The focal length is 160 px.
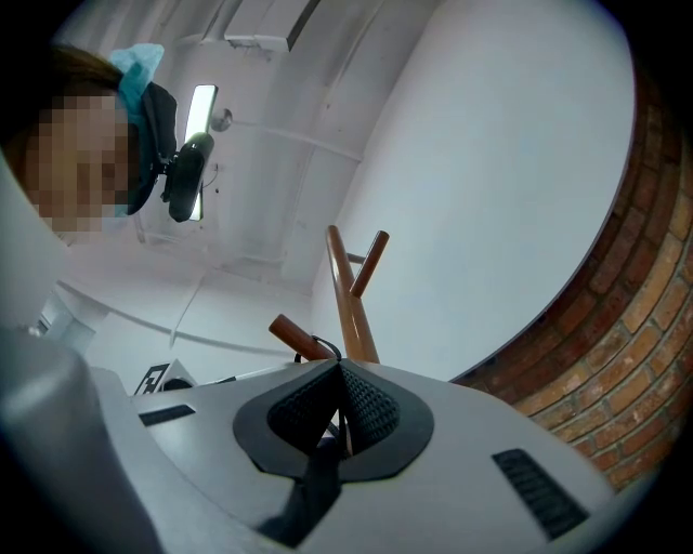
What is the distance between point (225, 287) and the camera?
1.844 meters

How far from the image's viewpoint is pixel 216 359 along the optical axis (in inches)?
47.26

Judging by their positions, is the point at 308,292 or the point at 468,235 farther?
the point at 308,292

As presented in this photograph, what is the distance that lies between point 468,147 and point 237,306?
7.539 ft

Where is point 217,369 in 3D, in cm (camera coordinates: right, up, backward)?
(-116.3, -84.4, -114.3)

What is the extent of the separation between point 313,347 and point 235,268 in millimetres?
2493

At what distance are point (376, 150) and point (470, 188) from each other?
108.0 cm

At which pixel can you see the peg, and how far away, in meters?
(295, 334), 0.124 meters

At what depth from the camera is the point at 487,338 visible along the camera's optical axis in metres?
0.288

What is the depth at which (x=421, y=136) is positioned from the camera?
0.635 meters

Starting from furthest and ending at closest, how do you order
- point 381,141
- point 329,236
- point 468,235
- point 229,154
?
point 229,154, point 381,141, point 468,235, point 329,236

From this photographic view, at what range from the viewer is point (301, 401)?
6.8cm

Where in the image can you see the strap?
(338,353)

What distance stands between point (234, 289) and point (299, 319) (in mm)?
946

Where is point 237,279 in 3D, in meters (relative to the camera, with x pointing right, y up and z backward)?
(-1.482, -0.040, -2.023)

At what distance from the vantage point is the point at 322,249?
205.3cm

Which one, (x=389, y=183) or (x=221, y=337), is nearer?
(x=389, y=183)

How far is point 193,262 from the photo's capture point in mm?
1876

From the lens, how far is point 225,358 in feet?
4.117
